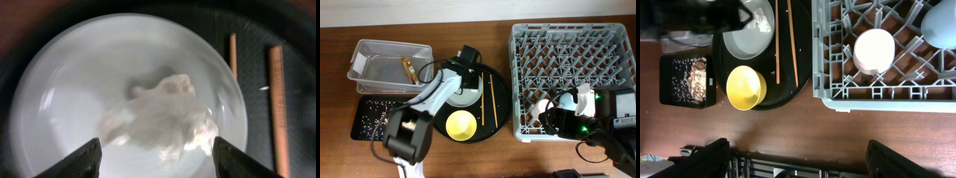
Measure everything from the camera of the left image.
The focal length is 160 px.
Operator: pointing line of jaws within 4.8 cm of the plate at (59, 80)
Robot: no
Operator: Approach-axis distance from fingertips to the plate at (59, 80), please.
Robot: around 6.0 cm
